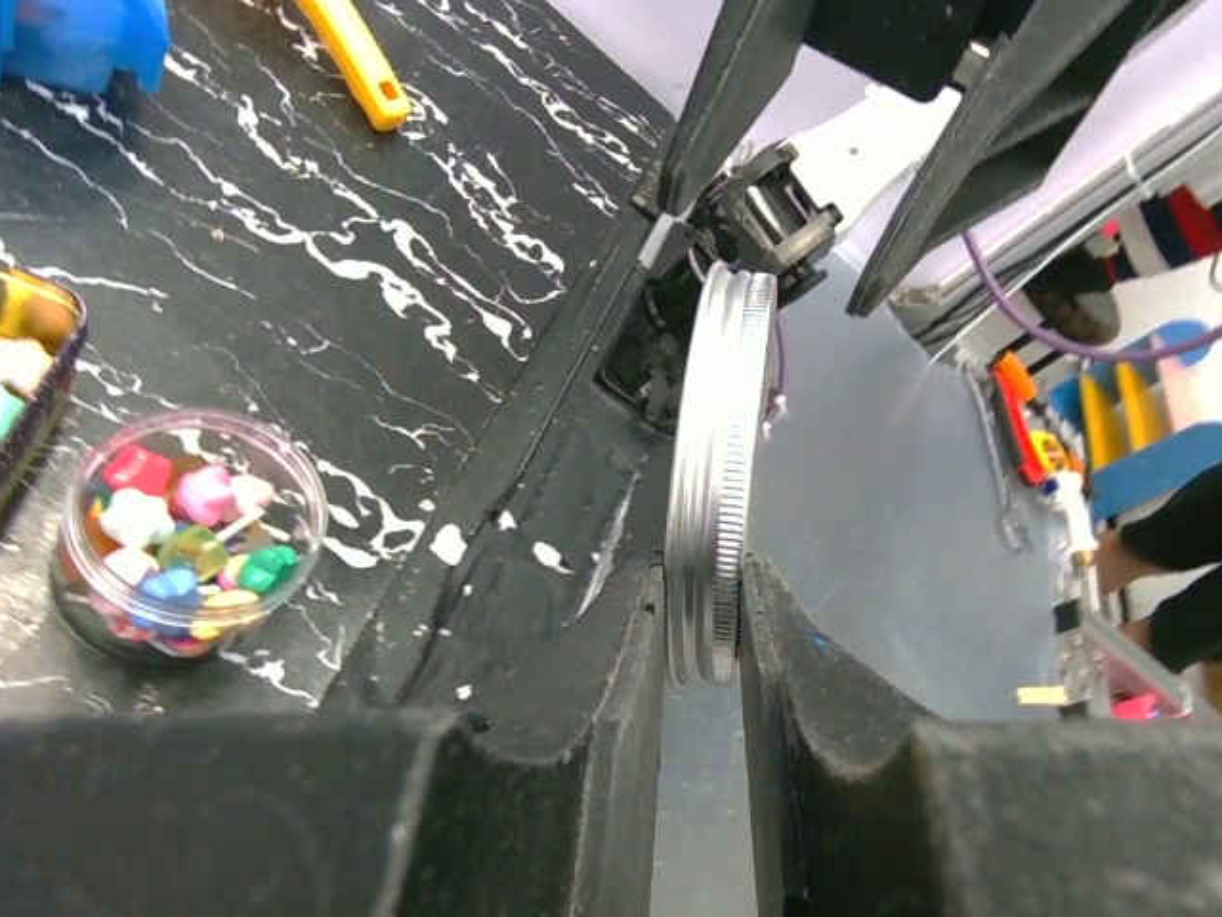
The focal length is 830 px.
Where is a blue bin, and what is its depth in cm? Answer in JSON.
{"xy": [62, 42], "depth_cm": 37.1}
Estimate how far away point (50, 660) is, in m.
0.297
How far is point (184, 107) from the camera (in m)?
0.432
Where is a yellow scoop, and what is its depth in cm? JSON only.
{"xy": [392, 113], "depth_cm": 50.1}
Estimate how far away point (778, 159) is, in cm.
49.4
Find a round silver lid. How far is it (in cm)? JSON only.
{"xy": [724, 383], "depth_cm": 13.2}
